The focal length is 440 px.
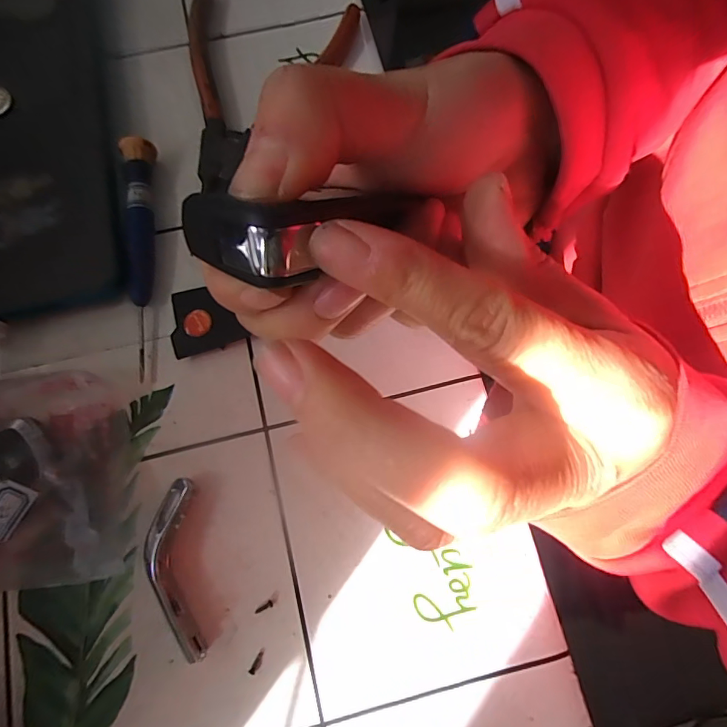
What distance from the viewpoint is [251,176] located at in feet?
0.30

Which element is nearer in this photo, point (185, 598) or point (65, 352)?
point (185, 598)

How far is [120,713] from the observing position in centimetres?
17.6

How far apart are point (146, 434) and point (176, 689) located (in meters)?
0.11

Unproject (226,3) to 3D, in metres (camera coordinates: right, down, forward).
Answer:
(-0.082, -0.215, 0.263)

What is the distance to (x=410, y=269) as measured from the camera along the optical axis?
0.09 meters

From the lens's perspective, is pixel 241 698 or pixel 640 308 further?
pixel 640 308

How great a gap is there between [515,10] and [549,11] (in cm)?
1.2

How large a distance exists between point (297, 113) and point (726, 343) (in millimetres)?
167

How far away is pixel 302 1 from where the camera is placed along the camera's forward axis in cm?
26.8

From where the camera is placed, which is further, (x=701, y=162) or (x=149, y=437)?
(x=149, y=437)

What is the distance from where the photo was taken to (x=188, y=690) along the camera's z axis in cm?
17.8

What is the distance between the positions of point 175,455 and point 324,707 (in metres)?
0.12

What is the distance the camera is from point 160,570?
0.18 metres

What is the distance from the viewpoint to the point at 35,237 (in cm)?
20.6

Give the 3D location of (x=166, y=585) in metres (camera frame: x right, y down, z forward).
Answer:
(-0.082, 0.092, 0.183)

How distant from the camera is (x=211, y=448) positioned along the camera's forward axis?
0.20 metres

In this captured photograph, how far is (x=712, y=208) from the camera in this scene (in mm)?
162

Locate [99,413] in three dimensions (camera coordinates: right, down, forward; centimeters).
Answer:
(-12.3, 2.3, 20.5)

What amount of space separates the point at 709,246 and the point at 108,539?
0.26 meters

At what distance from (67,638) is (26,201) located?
0.655 feet
